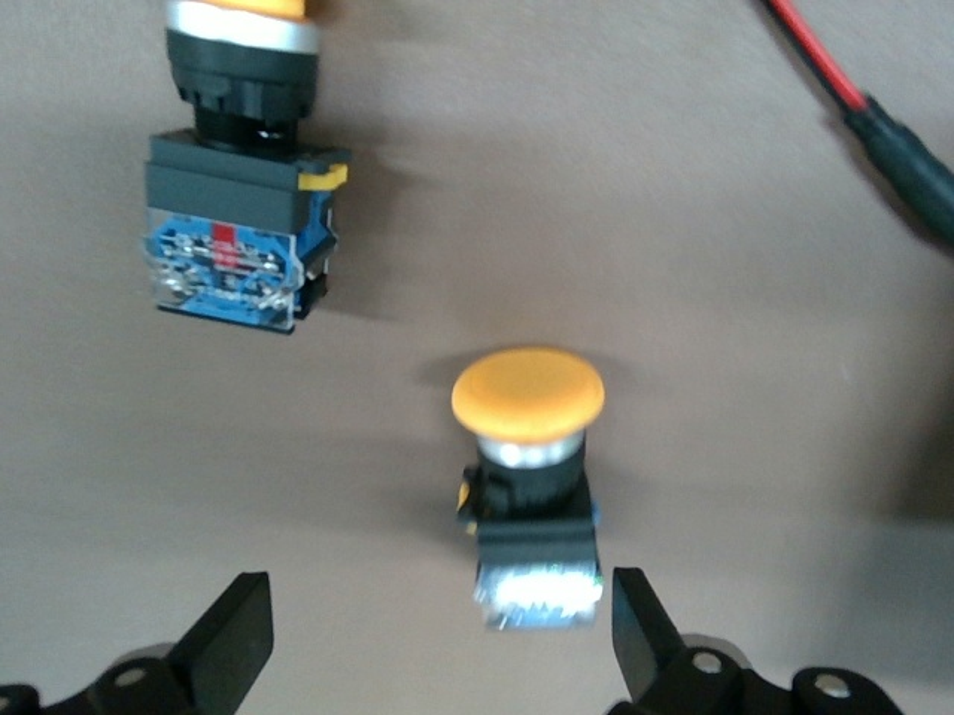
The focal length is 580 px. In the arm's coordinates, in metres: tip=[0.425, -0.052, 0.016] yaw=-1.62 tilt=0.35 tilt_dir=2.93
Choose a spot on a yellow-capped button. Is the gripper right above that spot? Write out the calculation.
Yellow-capped button: at (528, 447)
Where the gripper would land: (455, 517)
Gap right in the image ≈ 0.023 m
Gap up in the image ≈ 0.046 m
Image right, in the arm's axes = (cos(yaw), sin(yaw)) = (cos(-1.62), sin(-1.62)) = (-0.049, -0.999)
Image up, in the arm's axes = (-sin(yaw), cos(yaw)) = (0.999, -0.049)
Move = gap right × image right + gap up × image up = 0.023 × (-0.049, -0.999) + 0.046 × (0.999, -0.049) = (0.045, -0.025) m
New position = tip + move = (0.425, -0.052) + (0.045, -0.025) = (0.470, -0.077) m
Length of the move = √(0.045² + (-0.025)²) = 0.051 m
Lined up (within 0.02 m)? 0.051 ≥ 0.02, so no
